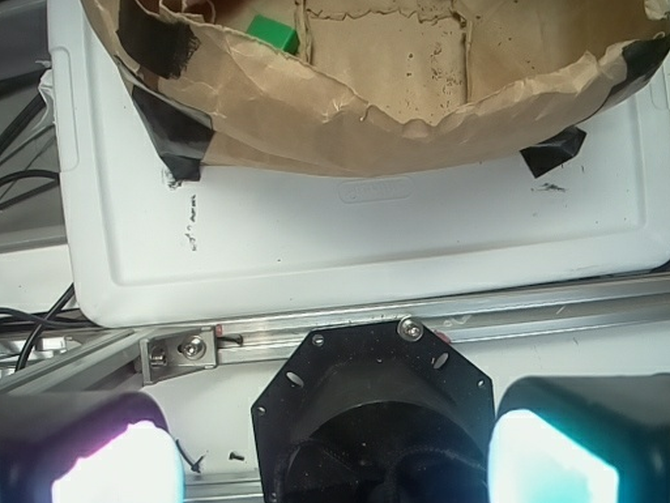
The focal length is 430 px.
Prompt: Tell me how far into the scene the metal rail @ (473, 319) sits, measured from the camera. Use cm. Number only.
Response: 27.2

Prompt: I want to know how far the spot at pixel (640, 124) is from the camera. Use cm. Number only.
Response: 28.2

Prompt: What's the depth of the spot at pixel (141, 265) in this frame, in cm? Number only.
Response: 27.1

